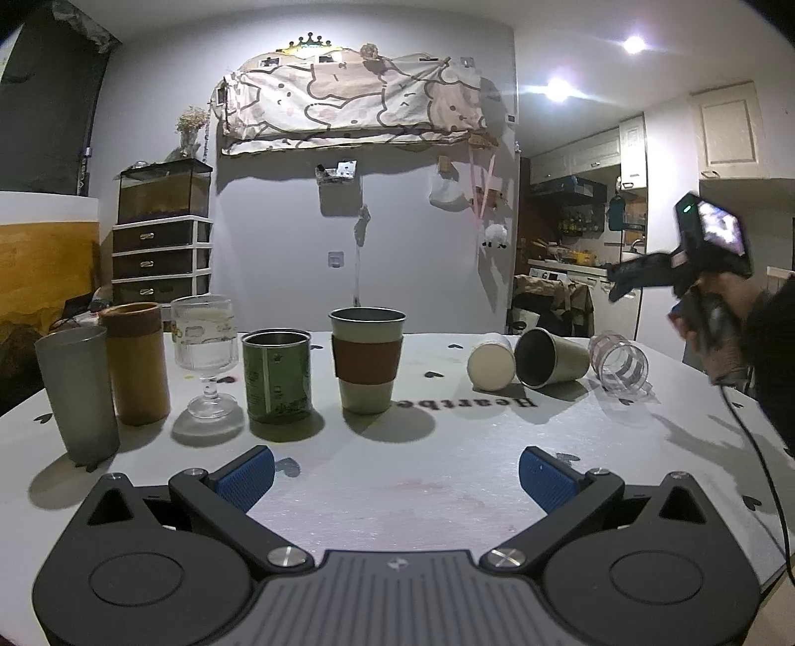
If this image were mirrored left-to-right, would the grey tumbler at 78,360 then be to the left or right of the white paper cup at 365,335? Return JSON. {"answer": "right"}
If the white paper cup were nudged slightly to the left from the camera's view, would the white paper cup and the brown cylinder at 136,355 end up further apart or closer together? Return JSON. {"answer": "closer together"}
Suppose the planner mirrors the frame horizontally. Which side, left or right, holds the grey tumbler? Return JSON. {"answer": "right"}
